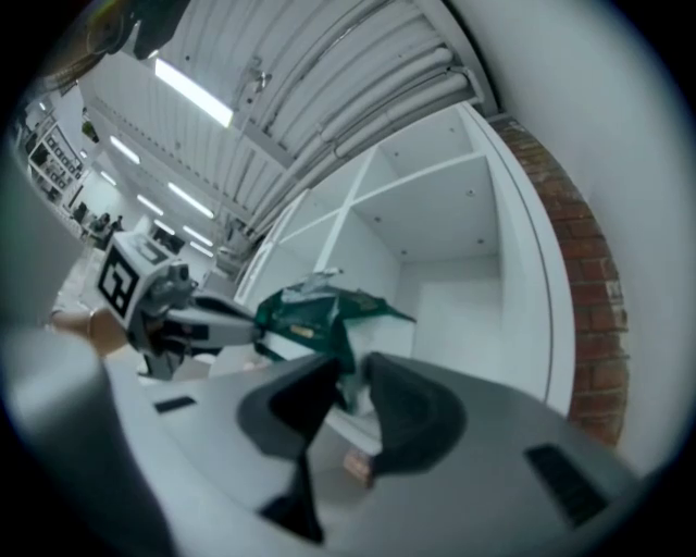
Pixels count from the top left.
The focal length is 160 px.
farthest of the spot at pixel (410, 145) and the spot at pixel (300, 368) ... the spot at pixel (410, 145)
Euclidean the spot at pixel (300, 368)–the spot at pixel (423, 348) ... 32.5 centimetres
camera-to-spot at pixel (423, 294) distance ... 38.6 centimetres
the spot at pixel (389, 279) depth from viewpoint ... 42.1 centimetres
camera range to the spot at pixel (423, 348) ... 32.6 centimetres
